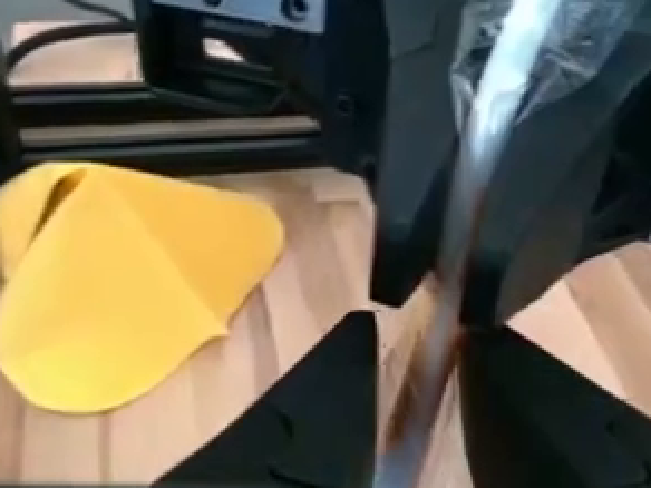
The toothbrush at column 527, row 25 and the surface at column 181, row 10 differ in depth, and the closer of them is the toothbrush at column 527, row 25.
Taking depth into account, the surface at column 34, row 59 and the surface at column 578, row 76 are 19.0 inches apart.
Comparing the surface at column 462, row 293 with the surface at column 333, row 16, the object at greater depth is the surface at column 333, row 16.
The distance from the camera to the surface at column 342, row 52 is 5.6 inches.
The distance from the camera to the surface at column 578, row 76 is 3.8 inches.
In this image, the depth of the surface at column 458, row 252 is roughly 3.5 inches.
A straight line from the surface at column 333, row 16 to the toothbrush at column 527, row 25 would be 2.2 inches long.
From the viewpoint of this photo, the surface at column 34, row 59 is 19.8 inches away.
